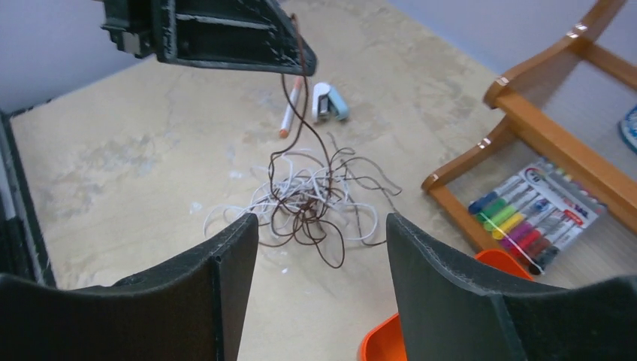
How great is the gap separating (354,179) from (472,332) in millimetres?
390

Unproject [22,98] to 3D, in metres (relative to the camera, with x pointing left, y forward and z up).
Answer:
(0.531, 0.568, 0.153)

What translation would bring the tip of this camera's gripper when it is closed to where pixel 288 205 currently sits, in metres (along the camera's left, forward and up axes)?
(0.047, 0.284, -0.011)

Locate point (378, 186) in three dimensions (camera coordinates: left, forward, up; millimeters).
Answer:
(-73, 444, 0)

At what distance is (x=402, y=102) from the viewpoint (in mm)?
522

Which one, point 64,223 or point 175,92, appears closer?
point 64,223

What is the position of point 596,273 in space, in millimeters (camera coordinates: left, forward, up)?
(-310, 367, -100)

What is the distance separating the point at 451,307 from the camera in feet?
0.241

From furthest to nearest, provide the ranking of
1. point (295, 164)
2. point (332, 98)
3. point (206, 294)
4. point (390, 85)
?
point (390, 85)
point (332, 98)
point (295, 164)
point (206, 294)

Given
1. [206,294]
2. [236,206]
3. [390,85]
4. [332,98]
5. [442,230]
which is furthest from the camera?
[390,85]

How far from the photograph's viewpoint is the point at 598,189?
10.33 inches

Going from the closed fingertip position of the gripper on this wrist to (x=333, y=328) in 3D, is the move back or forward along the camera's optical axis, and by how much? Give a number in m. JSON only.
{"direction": "forward", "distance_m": 0.205}

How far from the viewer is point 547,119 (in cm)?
28.8

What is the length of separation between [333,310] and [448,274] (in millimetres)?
310

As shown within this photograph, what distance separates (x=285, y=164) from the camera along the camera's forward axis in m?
0.468

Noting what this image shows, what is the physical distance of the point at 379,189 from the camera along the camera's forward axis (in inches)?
17.40

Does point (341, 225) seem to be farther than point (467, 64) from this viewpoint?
No

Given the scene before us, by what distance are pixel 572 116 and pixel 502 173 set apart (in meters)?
0.156

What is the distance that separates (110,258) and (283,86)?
352mm

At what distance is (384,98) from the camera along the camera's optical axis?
528 millimetres

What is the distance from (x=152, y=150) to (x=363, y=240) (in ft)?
1.119

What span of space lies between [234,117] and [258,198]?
156 mm

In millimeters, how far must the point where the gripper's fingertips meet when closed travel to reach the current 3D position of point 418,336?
66

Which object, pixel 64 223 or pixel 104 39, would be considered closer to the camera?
pixel 64 223

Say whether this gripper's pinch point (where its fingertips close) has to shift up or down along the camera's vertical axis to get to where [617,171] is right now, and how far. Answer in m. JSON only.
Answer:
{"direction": "up", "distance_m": 0.026}

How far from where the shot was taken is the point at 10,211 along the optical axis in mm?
441

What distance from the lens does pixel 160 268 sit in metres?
0.086
